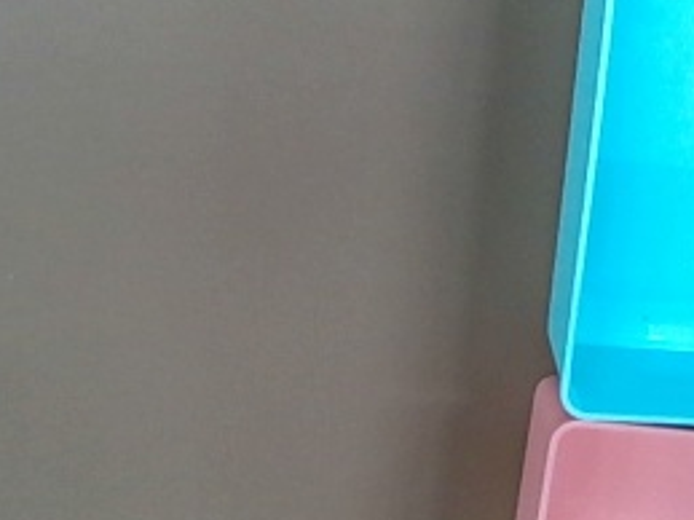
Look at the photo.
the surface at column 116, row 71 camera distance: 0.60 meters
depth of the surface at column 210, row 178: 0.61 meters
the surface at column 384, row 478 range from camera: 0.65 meters
the surface at column 379, row 205 depth estimate: 0.61 meters
the surface at column 665, row 151 depth (from camera): 0.60 meters
depth to the surface at column 183, row 333: 0.63 meters
camera depth of the surface at column 314, row 465: 0.65 meters
